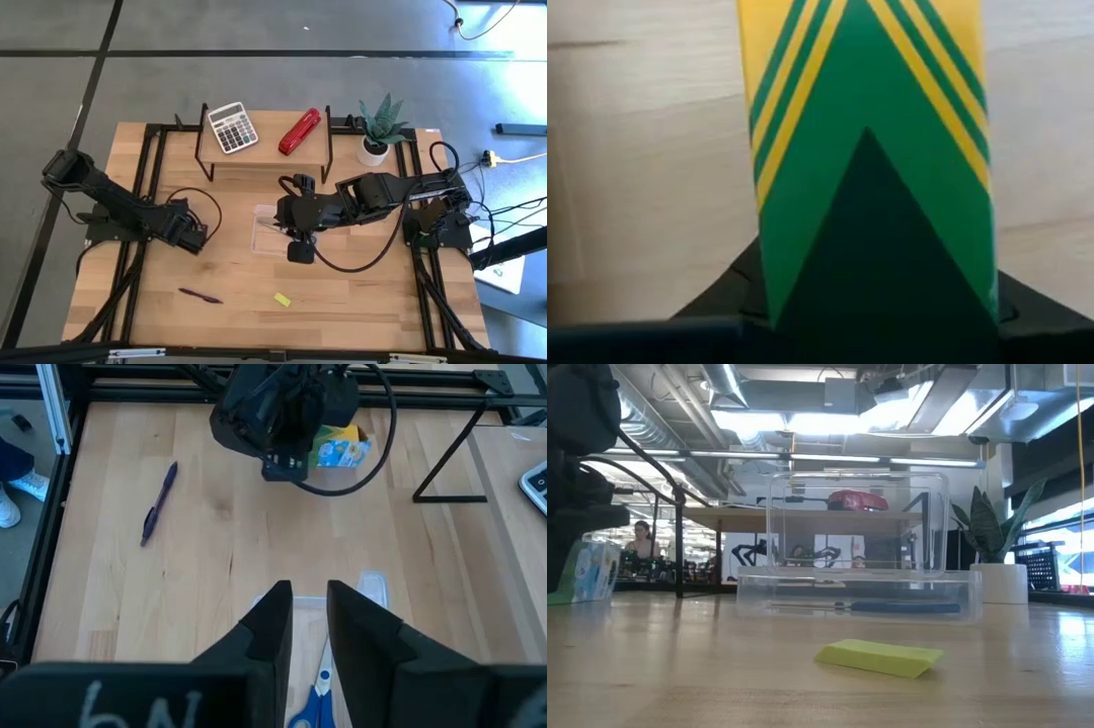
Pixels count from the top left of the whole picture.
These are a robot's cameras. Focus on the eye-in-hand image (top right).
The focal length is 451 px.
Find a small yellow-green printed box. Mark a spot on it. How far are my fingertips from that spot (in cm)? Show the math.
Where the fingertips would meet: at (843, 238), depth ~ 11.0 cm
Small yellow-green printed box: at (859, 70), depth ~ 5.4 cm
Forward = object depth - fingertip depth = 5.4 - 11.0 = -5.6 cm
Right of the fingertips ~ -0.3 cm
Down from the fingertips ~ -3.0 cm
Distance = sqrt(forward**2 + right**2 + down**2) = sqrt((-5.6)**2 + (-0.3)**2 + (-3.0)**2) = 6.4 cm
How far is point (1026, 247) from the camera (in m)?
0.12
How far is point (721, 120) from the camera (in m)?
0.13
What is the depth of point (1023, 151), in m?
0.12
